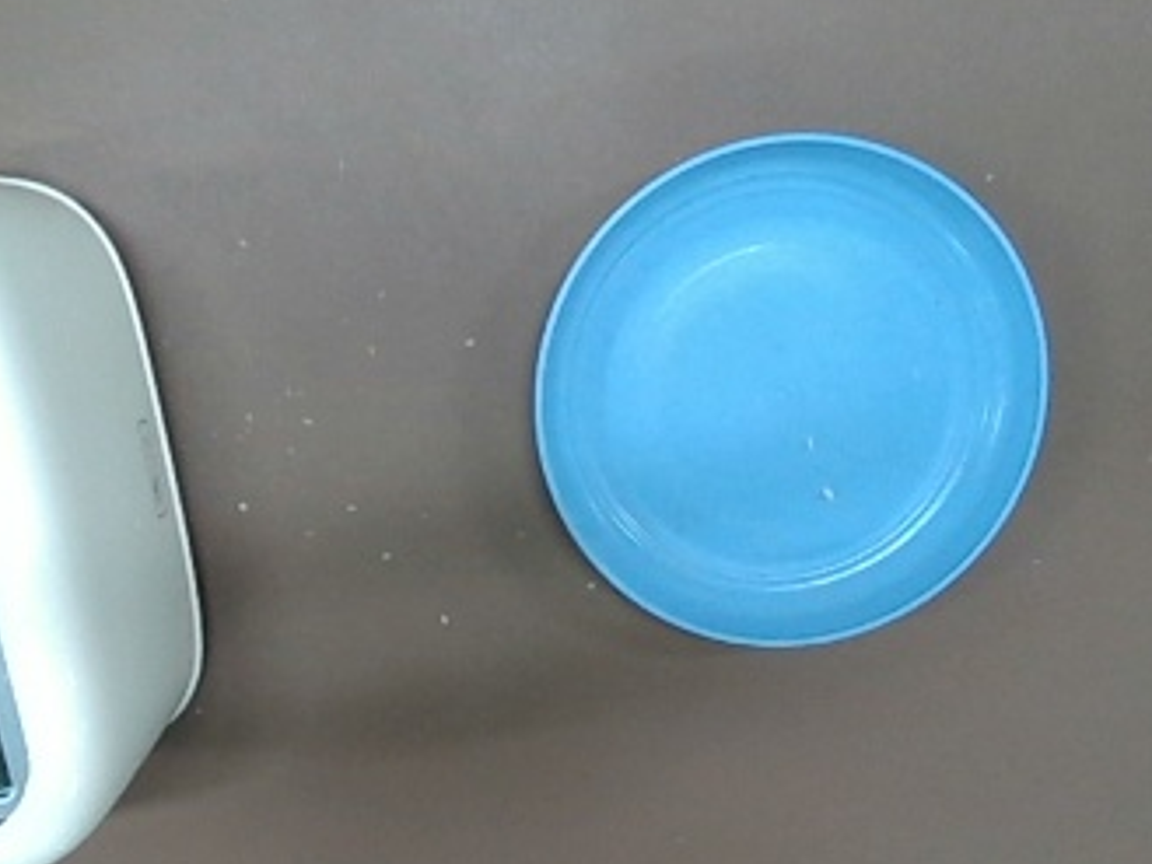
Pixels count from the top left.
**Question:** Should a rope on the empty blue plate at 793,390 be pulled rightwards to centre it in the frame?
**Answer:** No

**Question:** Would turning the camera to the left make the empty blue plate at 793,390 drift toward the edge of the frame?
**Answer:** Yes

